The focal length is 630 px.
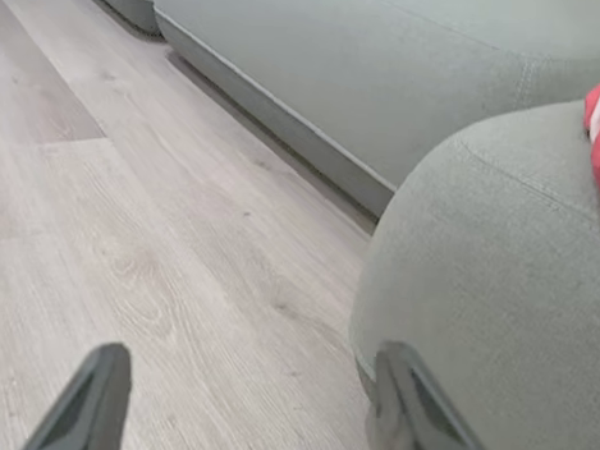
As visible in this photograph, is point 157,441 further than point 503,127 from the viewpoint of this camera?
Yes

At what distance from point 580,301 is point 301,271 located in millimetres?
546

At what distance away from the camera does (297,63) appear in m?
1.111

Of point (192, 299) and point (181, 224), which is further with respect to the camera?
point (181, 224)

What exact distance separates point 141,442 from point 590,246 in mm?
453

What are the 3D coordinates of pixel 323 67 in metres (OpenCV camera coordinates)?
(0.035, -0.255, 1.044)

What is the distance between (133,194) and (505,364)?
750 millimetres

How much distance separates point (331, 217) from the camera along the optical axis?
1064 millimetres

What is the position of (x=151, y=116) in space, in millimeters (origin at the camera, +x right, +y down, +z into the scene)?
(-315, -228, 1328)

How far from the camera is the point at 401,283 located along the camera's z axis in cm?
53.4

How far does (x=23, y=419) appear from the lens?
61.6cm

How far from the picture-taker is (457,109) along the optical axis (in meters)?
0.803

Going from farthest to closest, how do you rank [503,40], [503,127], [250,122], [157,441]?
1. [250,122]
2. [503,40]
3. [157,441]
4. [503,127]

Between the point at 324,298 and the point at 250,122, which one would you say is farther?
the point at 250,122

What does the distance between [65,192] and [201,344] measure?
0.425m

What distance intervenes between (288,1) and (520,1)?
1.296 ft

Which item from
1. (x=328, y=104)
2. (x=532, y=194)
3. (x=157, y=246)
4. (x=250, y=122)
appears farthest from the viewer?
(x=250, y=122)

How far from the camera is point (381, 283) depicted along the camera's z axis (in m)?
0.557

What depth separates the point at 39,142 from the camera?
1.162 meters

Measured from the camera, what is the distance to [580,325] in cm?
40.0

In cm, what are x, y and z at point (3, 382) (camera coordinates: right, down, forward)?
(-32.6, 17.2, 65.4)

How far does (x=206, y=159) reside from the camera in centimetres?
119.2

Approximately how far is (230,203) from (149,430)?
0.503 m
